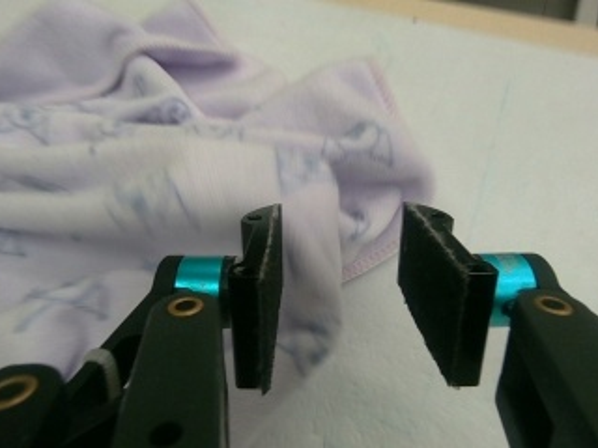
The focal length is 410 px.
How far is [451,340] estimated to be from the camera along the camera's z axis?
3.04 inches

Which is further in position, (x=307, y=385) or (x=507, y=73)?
(x=507, y=73)

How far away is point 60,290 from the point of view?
0.136 metres

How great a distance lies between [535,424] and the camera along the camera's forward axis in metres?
0.062

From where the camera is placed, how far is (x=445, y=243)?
81mm

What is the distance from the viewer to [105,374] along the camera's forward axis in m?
0.064

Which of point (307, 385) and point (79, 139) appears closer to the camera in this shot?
point (307, 385)

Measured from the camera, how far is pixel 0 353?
116mm

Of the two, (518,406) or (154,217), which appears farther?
(154,217)

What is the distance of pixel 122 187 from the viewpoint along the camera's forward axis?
5.66 inches

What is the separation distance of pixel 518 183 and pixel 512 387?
14.8 centimetres

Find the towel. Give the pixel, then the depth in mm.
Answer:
(92, 187), 152 mm

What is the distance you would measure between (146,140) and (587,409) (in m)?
0.149

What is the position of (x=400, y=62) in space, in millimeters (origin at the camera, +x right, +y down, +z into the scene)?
(63, -101, 252)

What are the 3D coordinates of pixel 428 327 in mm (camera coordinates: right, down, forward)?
(28, 22, 88)

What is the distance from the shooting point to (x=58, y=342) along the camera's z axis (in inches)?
4.63

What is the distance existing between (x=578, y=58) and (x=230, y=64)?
0.697 ft

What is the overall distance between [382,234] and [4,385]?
133 millimetres
